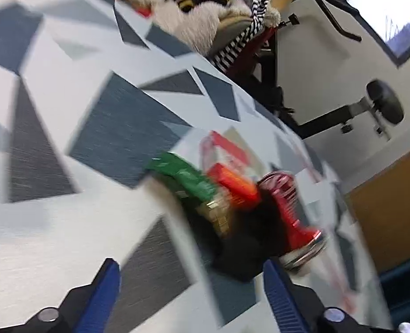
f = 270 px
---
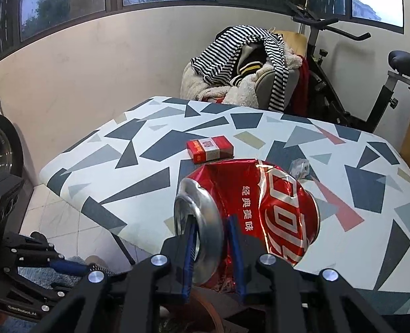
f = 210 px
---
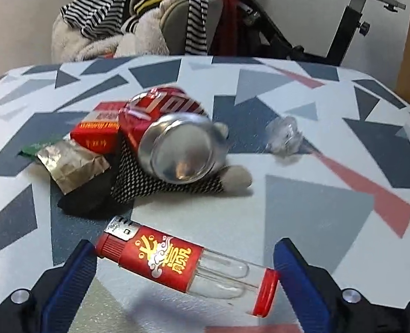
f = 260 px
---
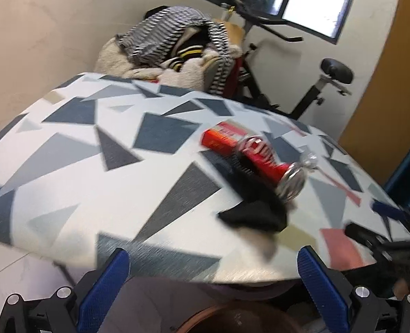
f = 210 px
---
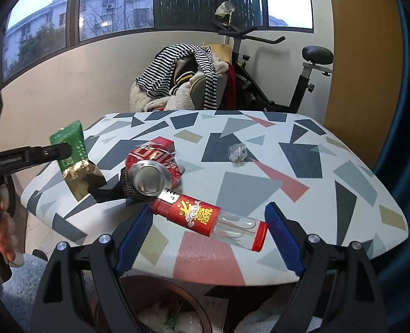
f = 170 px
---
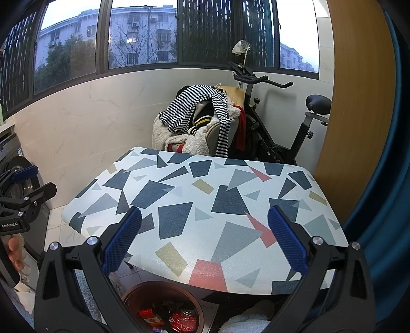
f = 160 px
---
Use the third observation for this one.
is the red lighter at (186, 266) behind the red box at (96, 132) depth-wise No.
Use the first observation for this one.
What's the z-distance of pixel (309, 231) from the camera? Close to 9.8 in.
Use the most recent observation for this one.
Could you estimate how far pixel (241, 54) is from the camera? Pixel (241, 54) sits about 56.9 in away.
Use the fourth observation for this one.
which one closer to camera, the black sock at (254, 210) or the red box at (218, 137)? The black sock is nearer.
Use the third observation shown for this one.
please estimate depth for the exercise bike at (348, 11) Somewhere near 27.9 in.
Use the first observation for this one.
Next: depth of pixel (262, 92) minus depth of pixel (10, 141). By about 36.8 in.
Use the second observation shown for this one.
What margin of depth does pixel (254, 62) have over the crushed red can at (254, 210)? Depth difference is 28.1 in.
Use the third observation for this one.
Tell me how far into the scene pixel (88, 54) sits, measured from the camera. About 29.7 in from the camera.
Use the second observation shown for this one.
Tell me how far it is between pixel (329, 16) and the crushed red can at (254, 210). ~71.1 in
